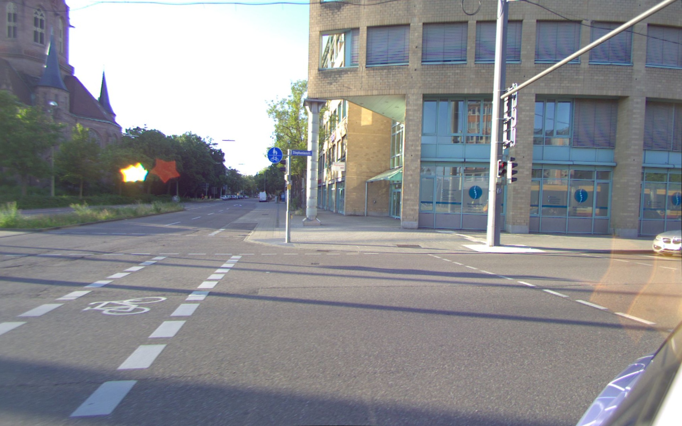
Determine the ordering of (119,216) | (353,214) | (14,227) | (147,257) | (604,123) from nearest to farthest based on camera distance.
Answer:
1. (147,257)
2. (14,227)
3. (604,123)
4. (119,216)
5. (353,214)

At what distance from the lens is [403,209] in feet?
60.5

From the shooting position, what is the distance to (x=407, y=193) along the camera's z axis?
60.3 feet

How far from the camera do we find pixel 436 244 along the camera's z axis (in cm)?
1326

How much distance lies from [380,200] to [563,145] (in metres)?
14.5

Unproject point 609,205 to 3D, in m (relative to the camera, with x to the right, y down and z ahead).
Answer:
(14.17, -0.16, 18.31)

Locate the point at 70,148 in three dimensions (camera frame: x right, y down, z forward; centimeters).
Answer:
(-3356, -736, 4445)

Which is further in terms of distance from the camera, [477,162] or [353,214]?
[353,214]

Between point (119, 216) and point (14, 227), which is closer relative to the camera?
point (14, 227)

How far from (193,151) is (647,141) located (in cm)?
6916

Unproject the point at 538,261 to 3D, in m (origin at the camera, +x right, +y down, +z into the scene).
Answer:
(5.80, 1.44, 10.14)

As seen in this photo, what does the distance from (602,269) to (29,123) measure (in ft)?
155

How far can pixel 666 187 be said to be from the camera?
18.5m

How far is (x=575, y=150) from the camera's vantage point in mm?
18202

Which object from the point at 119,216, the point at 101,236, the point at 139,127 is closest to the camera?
the point at 101,236

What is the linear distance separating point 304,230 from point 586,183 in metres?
14.9

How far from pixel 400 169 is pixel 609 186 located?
38.7ft

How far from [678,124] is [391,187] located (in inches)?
699

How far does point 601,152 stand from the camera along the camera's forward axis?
18.2 meters

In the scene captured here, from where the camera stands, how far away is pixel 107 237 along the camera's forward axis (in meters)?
12.4

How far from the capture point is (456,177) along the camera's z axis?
1874 centimetres

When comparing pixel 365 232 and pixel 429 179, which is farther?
pixel 429 179

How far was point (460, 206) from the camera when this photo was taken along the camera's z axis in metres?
18.7
